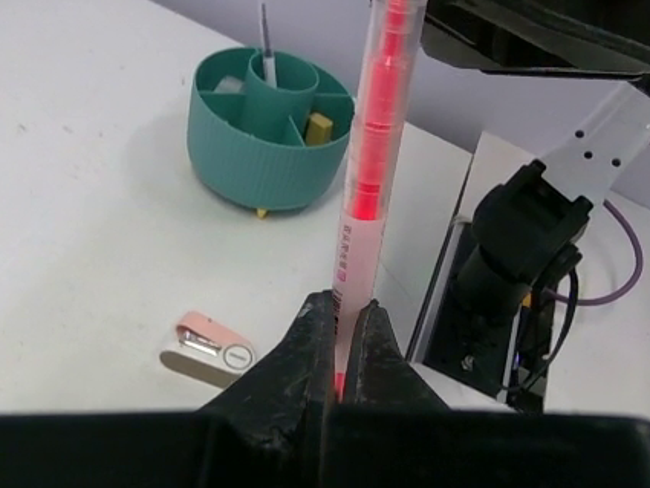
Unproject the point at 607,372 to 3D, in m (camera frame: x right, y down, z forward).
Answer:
(0.271, 0.123, 0.552)

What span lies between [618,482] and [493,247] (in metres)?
0.460

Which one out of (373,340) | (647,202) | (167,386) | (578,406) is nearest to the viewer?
(373,340)

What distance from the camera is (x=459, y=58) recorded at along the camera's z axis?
160mm

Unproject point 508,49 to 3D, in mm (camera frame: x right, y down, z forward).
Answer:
(48, -51, 155)

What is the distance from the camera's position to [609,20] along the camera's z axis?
131 mm

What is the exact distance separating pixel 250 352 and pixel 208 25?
0.531m

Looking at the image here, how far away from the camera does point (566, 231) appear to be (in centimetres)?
44.3

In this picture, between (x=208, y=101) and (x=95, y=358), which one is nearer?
(x=95, y=358)

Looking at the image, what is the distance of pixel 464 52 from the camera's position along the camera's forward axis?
153 mm

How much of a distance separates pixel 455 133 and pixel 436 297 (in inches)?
12.28

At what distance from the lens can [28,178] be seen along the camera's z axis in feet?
1.723

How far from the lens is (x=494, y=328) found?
53.6 cm

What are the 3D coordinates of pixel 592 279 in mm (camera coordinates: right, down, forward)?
(294, 39, 637)

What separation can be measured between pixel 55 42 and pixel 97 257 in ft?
1.004

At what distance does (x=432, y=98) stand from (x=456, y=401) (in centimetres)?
42.9

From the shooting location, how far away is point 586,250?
0.670m

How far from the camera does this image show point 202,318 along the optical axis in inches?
17.75

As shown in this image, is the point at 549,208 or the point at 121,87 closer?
the point at 549,208

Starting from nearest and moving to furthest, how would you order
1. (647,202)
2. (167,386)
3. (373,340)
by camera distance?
(373,340)
(167,386)
(647,202)

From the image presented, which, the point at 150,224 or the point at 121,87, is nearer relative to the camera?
the point at 150,224

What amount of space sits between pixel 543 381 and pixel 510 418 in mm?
537

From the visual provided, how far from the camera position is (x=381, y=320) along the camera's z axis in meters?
0.129
